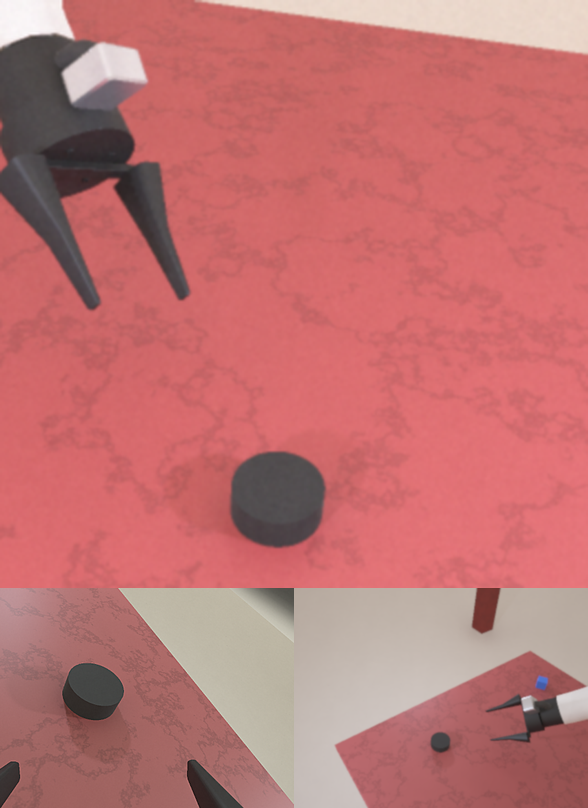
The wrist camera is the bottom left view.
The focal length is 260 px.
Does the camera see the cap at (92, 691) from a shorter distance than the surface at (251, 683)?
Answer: yes
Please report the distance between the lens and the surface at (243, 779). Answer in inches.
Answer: 10.9 in
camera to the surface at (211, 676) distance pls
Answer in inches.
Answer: 91.7 in
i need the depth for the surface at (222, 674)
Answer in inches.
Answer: 96.2 in
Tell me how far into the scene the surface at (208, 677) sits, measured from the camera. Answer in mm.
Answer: 2287 mm
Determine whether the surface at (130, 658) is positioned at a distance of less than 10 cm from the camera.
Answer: no
